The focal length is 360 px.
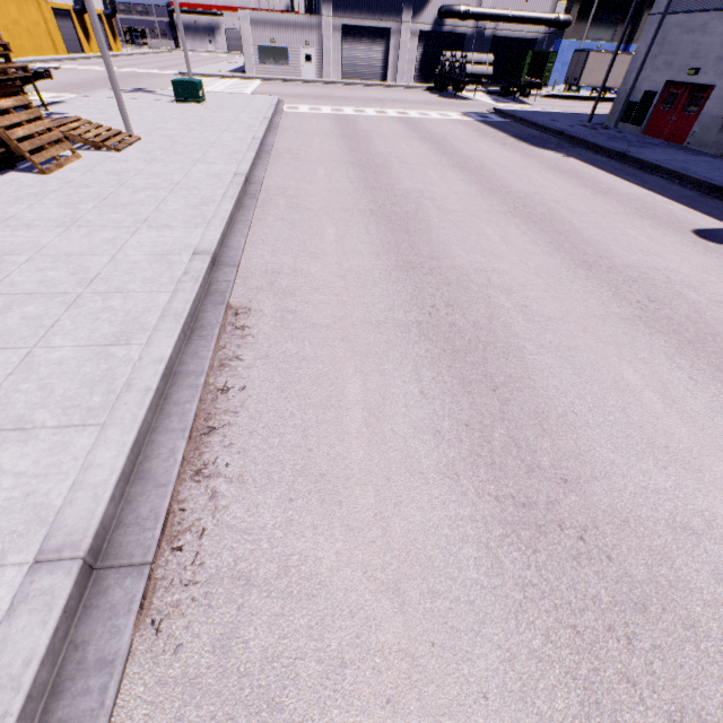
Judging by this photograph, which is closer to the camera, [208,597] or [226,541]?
[208,597]

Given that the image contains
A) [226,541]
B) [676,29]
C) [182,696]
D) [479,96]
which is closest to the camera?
[182,696]

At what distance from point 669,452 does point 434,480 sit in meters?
2.67

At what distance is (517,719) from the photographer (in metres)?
2.29

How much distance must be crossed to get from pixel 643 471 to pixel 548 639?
2.11m

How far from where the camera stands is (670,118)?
18.3 meters

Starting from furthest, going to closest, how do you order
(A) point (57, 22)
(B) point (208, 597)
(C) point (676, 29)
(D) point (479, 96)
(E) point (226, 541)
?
1. (A) point (57, 22)
2. (D) point (479, 96)
3. (C) point (676, 29)
4. (E) point (226, 541)
5. (B) point (208, 597)

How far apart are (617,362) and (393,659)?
471 cm

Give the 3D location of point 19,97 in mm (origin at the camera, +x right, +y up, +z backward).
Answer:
(-8825, 6812, -9336)

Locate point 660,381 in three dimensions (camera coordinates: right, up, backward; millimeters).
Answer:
(3975, -263, -4809)

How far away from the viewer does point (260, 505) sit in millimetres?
3244

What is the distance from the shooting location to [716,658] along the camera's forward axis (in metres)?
2.58

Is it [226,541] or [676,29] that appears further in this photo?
[676,29]

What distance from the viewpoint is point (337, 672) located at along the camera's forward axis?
2408mm

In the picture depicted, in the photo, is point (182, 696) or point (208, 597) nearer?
point (182, 696)

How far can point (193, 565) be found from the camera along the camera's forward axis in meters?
2.85

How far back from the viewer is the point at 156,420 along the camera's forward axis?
3.80m

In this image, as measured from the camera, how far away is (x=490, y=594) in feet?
9.20

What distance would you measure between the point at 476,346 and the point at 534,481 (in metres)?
2.14

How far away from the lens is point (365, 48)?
3791cm

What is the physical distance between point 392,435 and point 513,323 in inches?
119

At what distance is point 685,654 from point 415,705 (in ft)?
6.53

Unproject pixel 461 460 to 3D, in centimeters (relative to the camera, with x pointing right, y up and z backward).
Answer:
(103, -102, -371)
